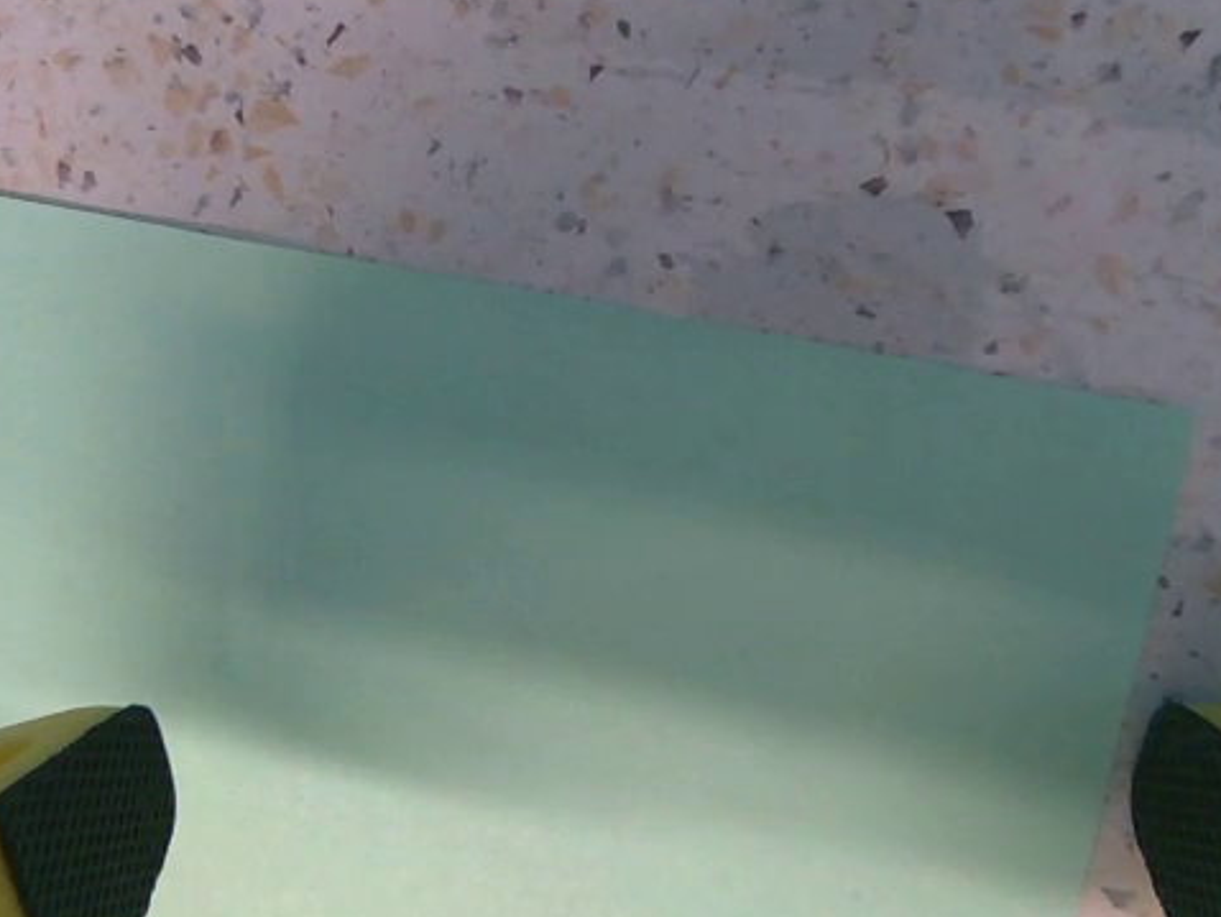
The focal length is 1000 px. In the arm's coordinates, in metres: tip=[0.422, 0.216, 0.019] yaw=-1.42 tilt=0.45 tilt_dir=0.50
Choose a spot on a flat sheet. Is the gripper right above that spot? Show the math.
Flat sheet: at (532, 609)
Spot straight below the gripper: (663, 722)
Error right in the image ≈ -0.013 m
Error up in the image ≈ 0.011 m
Image right, in the arm's axes = (cos(yaw), sin(yaw)) = (cos(-1.42), sin(-1.42)) = (0.150, -0.989)
Image up, in the arm's axes = (-sin(yaw), cos(yaw)) = (0.989, 0.150)
Move = error right * image right + error up * image up = -0.013 * (0.150, -0.989) + 0.011 * (0.989, 0.150) = (0.009, 0.015) m
Goal = tip + move = (0.422, 0.216) + (0.009, 0.015) = (0.431, 0.231) m
Distance to move = sqrt(0.009^2 + 0.015^2) = 0.017 m
Lined up (within 0.02 m)? 0.017 < 0.02, so yes
